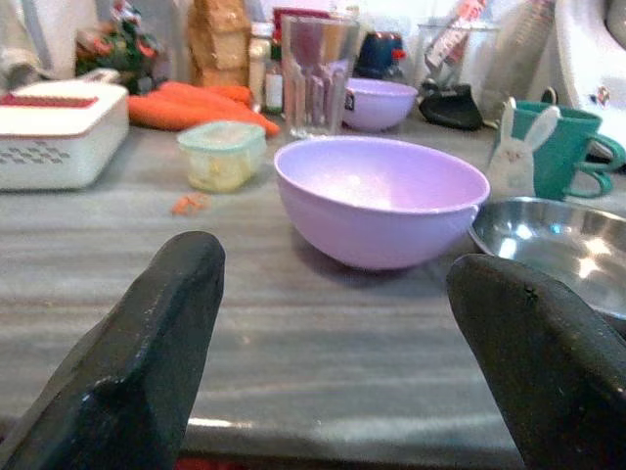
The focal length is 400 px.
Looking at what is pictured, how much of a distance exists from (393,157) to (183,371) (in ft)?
0.925

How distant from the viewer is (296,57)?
40.9 centimetres

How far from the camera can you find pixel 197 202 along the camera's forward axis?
345 mm

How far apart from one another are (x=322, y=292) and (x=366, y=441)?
9.6 centimetres

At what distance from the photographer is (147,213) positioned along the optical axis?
320 mm

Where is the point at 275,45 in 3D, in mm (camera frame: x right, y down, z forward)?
(-67, -302, 634)

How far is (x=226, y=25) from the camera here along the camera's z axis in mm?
633

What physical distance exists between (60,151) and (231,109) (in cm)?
26.8

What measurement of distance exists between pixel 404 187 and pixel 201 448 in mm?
233

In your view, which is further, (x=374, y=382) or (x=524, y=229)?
(x=524, y=229)

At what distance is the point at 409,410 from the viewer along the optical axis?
17.4cm

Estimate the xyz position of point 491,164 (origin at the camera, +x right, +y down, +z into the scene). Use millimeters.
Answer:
(163, -65, 371)

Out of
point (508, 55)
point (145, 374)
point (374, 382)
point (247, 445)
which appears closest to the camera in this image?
point (145, 374)

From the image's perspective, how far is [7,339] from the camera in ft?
0.633

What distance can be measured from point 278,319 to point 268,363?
32 millimetres

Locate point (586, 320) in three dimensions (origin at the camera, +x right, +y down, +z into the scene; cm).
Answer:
(4.5, 1.5, 6.6)

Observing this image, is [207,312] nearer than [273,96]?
Yes

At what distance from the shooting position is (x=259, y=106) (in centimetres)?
66.4

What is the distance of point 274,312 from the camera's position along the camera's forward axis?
0.736ft

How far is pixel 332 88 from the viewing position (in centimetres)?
43.1

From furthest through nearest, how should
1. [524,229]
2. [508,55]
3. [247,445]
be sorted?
[508,55] → [524,229] → [247,445]

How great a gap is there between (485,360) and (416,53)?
735 mm

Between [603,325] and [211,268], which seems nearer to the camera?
[603,325]
